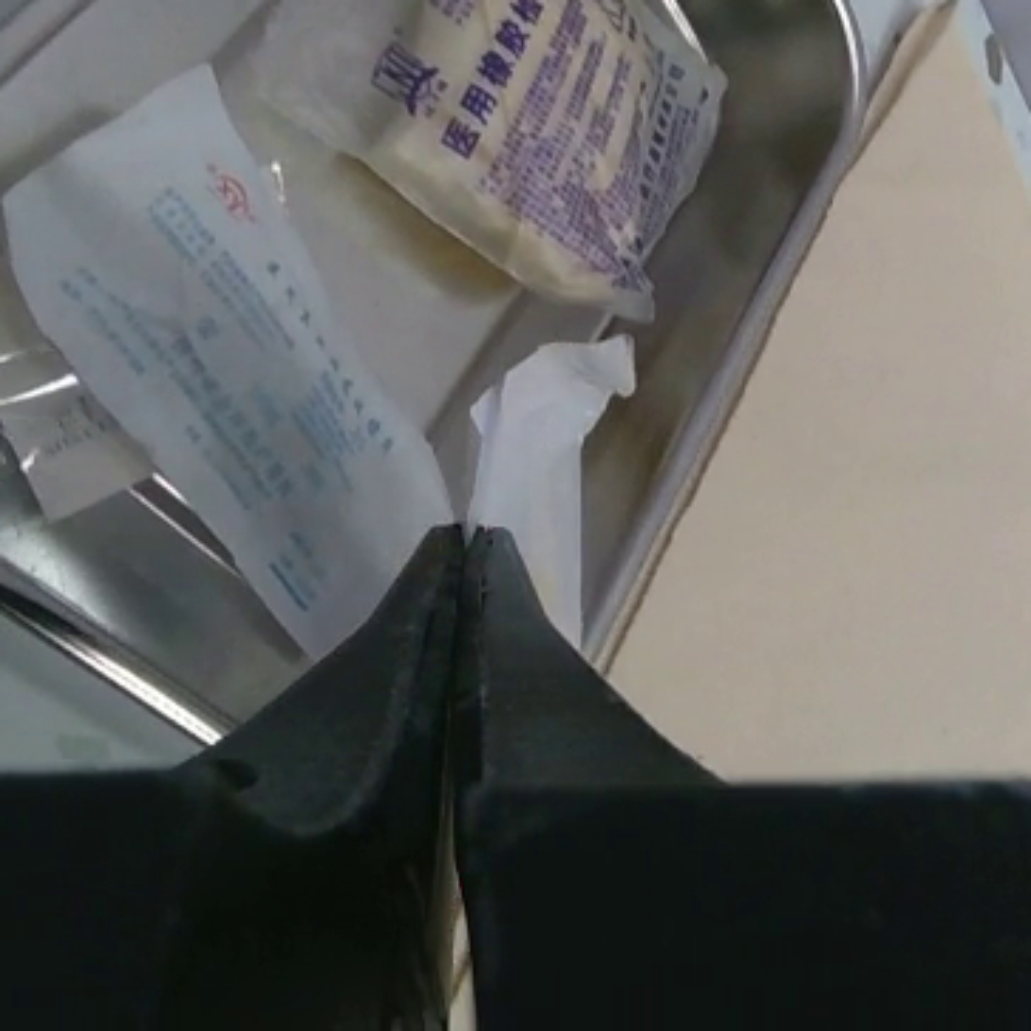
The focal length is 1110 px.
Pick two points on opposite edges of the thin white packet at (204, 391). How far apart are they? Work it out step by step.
True span ≈ 4.5 cm
Endpoints: (131, 434), (332, 317)
Apparent span = √((332 − 131)² + (434 − 317)²) = 233 px
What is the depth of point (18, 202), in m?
0.18
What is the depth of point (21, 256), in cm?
18.2
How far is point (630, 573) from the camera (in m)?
0.24
